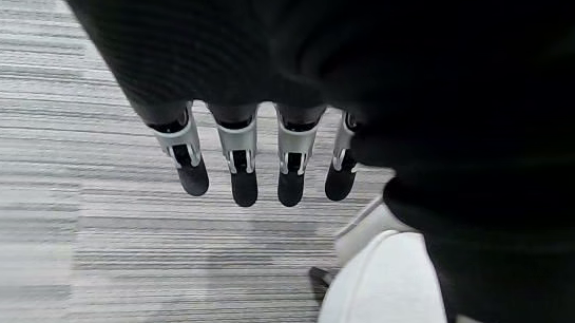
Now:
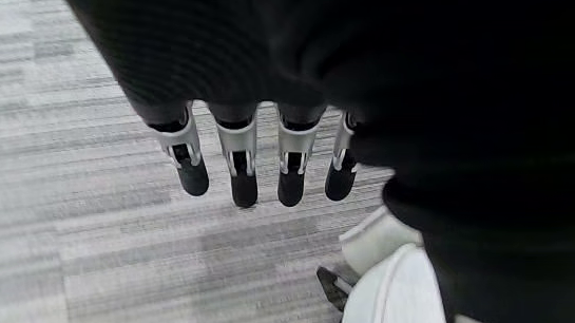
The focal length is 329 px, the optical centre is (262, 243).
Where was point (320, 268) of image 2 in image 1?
[313, 268]
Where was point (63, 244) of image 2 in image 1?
[84, 201]
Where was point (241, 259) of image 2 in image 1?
[241, 246]
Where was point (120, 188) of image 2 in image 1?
[145, 163]
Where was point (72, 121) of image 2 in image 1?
[115, 100]
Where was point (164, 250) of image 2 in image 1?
[172, 224]
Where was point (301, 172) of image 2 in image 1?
on the gripper
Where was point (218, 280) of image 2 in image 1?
[217, 261]
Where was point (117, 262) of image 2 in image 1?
[128, 226]
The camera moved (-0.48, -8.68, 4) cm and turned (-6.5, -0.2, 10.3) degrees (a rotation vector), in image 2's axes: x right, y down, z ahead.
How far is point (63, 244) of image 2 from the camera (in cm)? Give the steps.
Same point in image 1: (84, 201)
Lens distortion: small
Corrected for the turn = (84, 201) rotated by (6.5, 0.2, -10.3) degrees = (75, 196)
Disparity in y = 196 - 244 = -48 px
Pixels from centre = 196 - 243 = -47 px
Depth = (focal length × move down - pixels from centre × move ahead) / disparity = (329 × (-8.68) - (-47) × 4) / (-48) = (-2855.72 - (-188)) / (-48) = -2667.72 / (-48) = 55.6 cm
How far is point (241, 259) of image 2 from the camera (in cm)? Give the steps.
Same point in image 1: (241, 246)
Lens distortion: small
Corrected for the turn = (241, 246) rotated by (6.5, 0.2, -10.3) degrees = (240, 212)
Disparity in y = 212 - 259 = -47 px
Pixels from centre = 212 - 243 = -31 px
Depth = (focal length × move down - pixels from centre × move ahead) / disparity = (329 × (-8.68) - (-31) × 4) / (-47) = (-2855.72 - (-124)) / (-47) = -2731.72 / (-47) = 58.1 cm
